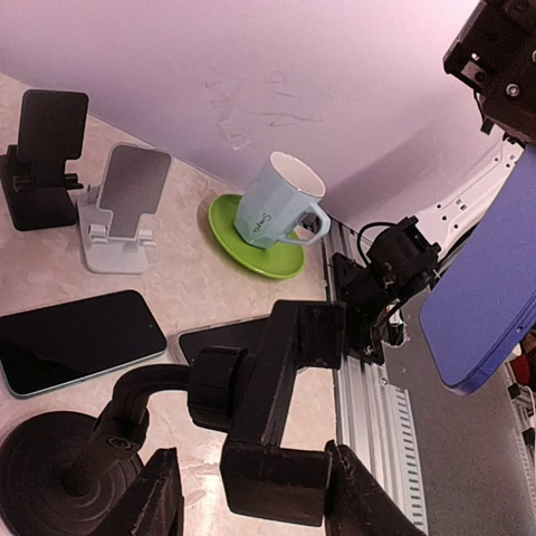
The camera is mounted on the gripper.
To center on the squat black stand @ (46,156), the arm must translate left.
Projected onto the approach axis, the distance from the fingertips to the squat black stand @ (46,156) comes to 288 mm.
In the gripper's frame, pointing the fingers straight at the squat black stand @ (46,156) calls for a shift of 193 mm left and 36 mm up.
